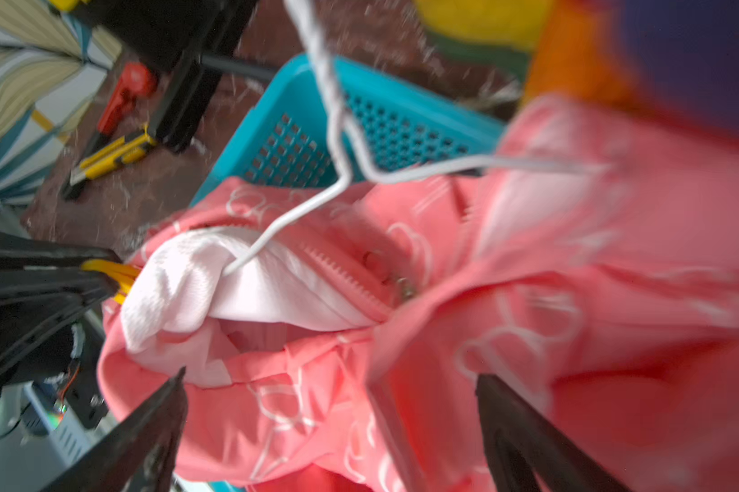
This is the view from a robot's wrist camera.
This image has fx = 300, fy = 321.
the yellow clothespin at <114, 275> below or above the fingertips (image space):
Above.
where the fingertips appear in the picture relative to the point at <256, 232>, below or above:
Below.
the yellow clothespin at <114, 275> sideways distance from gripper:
10.3 centimetres left.
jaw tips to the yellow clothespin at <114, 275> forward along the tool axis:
5.4 centimetres.
